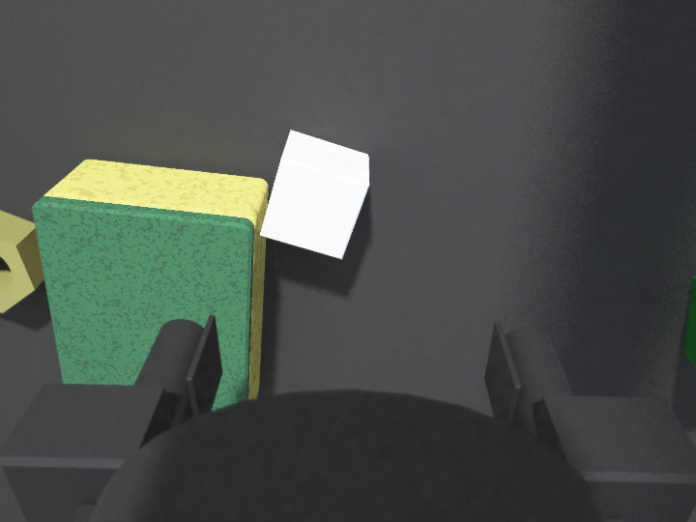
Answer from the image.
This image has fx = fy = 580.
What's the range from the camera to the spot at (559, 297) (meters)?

0.232 m.

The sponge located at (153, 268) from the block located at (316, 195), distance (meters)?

0.056 m.

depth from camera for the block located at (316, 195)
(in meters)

0.181 m.

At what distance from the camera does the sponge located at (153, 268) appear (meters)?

0.183 m.

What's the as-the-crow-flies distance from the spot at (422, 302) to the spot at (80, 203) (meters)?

0.130 m.

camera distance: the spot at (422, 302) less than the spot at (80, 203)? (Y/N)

N.

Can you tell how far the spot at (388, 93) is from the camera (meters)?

0.193 m.

